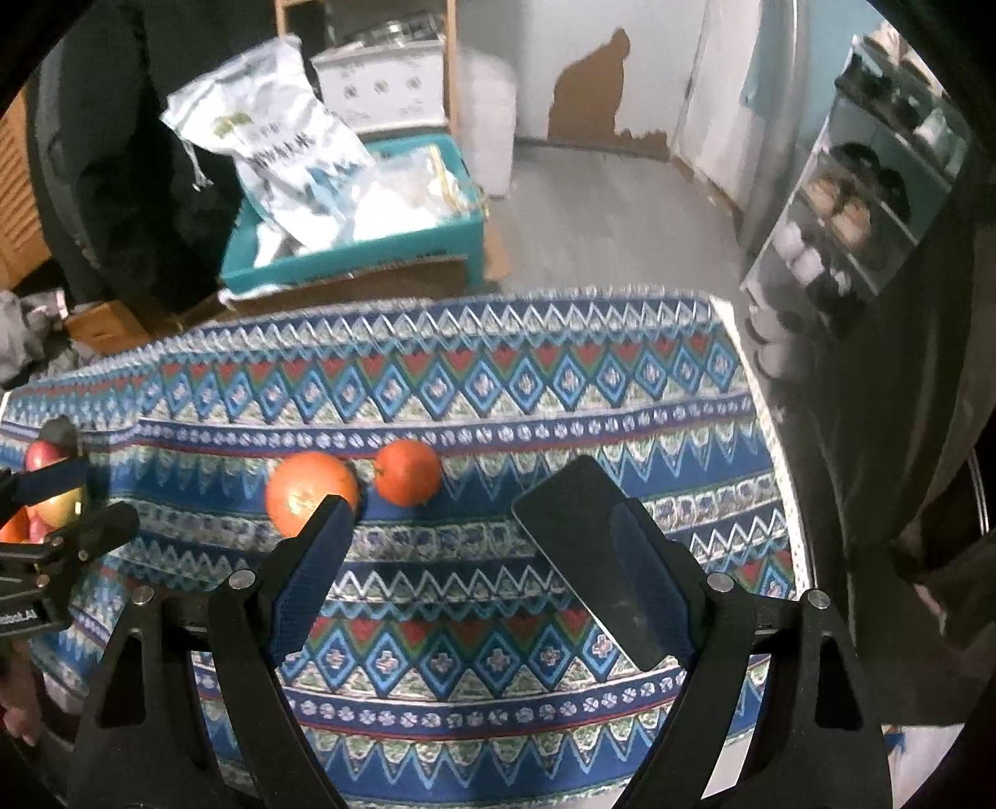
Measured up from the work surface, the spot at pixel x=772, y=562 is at 3.1 centimeters.
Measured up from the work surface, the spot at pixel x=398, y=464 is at 3.6 centimeters.
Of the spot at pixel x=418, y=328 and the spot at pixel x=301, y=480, the spot at pixel x=418, y=328 is lower.
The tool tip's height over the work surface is 13.9 centimeters.
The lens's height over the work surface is 27.0 centimeters.
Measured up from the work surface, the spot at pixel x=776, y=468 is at 4.0 centimeters.
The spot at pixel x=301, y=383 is 0.0 centimeters above the work surface.
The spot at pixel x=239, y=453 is 0.0 centimeters above the work surface.
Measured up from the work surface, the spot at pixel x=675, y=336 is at 3.1 centimeters.
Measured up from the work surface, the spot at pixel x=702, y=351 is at 3.2 centimeters.
